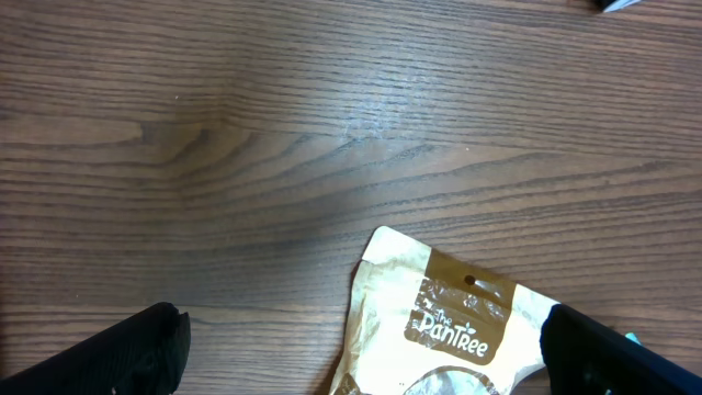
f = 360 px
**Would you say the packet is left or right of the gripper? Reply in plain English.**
I'd say right.

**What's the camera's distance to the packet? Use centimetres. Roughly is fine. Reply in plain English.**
Around 24 cm.

